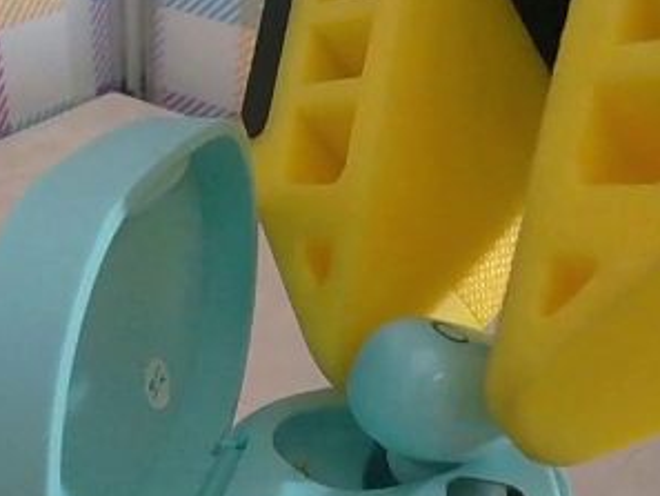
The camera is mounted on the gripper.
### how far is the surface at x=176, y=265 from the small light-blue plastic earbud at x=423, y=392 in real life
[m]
It's about 0.032 metres.

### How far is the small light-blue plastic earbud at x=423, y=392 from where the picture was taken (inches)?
That's 3.4 inches.

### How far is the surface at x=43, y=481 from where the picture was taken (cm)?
The camera is 6.0 centimetres from the surface at x=43, y=481.

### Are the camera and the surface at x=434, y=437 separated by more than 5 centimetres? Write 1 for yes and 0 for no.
1

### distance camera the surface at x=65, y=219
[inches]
The surface at x=65, y=219 sits about 2.6 inches away.

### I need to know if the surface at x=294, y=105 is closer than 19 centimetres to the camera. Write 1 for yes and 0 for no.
1

